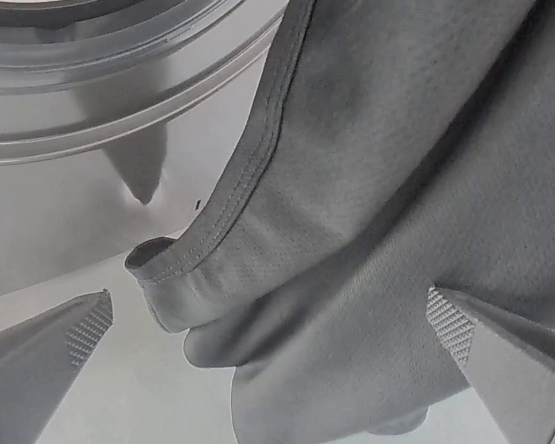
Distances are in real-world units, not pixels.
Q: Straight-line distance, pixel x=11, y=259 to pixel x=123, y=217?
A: 12.7 cm
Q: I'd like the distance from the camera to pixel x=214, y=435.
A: 37.6 cm
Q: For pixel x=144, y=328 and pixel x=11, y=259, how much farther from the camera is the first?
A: 11.7 cm
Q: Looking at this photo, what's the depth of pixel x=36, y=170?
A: 22.0 cm
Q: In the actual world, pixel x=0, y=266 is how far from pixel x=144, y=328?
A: 18.3 cm
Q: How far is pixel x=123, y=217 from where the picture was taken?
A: 35.1 cm
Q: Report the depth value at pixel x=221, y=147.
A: 35.3 cm
